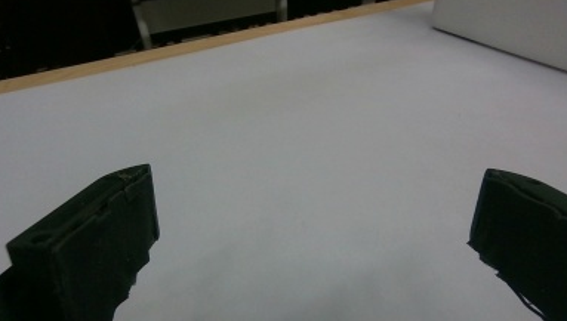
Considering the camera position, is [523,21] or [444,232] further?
[523,21]

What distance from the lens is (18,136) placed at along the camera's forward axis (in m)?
0.269

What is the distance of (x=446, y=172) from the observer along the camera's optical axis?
226 mm

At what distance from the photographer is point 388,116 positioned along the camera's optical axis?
0.283 meters

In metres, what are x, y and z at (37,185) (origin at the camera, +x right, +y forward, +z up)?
(-0.172, 0.223, -0.018)

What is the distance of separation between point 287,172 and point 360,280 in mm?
91

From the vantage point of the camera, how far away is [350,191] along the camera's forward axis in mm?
213

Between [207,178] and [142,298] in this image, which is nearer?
[142,298]

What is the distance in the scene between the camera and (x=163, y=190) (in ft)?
0.715

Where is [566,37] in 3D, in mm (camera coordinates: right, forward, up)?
(287, 326, 125)

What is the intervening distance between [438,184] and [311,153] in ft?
0.299

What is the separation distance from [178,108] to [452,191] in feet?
0.780

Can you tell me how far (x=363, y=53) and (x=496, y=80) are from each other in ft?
0.476

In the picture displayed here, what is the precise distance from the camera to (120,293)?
71mm

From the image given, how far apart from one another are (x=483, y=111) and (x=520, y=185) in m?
0.250

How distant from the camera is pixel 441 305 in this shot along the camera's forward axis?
0.153m

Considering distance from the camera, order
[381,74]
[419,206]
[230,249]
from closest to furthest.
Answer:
[230,249], [419,206], [381,74]

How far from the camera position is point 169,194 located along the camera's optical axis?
8.45 inches

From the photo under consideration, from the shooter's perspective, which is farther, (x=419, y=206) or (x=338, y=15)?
(x=338, y=15)

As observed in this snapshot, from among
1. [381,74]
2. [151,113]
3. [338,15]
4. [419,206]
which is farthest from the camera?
[338,15]

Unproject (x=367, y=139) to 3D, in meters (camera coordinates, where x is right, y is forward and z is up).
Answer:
(0.067, 0.257, 0.016)

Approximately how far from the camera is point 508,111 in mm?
286

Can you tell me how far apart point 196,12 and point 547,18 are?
5.239 ft
